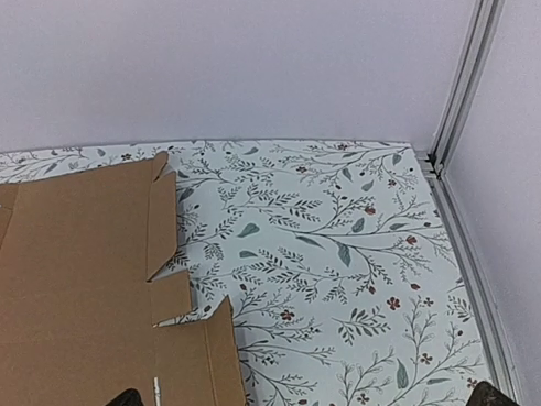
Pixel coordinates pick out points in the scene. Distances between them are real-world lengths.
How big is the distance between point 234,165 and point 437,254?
1.096 ft

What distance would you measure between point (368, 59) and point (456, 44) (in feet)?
0.469

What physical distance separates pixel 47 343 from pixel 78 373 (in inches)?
2.44

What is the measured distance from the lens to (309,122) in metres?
0.614

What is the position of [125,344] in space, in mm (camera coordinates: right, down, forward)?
(-168, 159, 386)

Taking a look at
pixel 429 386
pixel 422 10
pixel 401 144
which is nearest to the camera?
pixel 429 386

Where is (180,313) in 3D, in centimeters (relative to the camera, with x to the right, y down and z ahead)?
(-10.4, 12.4, 40.9)

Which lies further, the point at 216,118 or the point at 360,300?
the point at 216,118

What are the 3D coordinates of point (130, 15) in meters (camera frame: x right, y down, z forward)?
(-0.207, -0.271, 0.477)

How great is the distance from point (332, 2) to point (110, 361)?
53.2cm

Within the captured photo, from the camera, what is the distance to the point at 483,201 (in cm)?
50.0

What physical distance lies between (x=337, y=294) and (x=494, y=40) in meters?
0.429

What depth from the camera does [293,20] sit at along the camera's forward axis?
1.596 ft

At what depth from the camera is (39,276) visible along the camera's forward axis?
1.466 ft

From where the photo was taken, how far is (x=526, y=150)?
0.394 metres

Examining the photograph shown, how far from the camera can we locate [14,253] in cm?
47.3

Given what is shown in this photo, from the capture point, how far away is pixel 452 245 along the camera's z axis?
1.592 ft

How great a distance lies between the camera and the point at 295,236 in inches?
19.44

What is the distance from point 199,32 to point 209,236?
29.1cm

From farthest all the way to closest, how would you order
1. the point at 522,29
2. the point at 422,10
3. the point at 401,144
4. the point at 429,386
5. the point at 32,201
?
1. the point at 401,144
2. the point at 32,201
3. the point at 422,10
4. the point at 522,29
5. the point at 429,386

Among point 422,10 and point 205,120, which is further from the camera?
point 205,120

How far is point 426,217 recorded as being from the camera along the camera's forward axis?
1.688 feet

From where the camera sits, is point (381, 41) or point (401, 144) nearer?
point (381, 41)
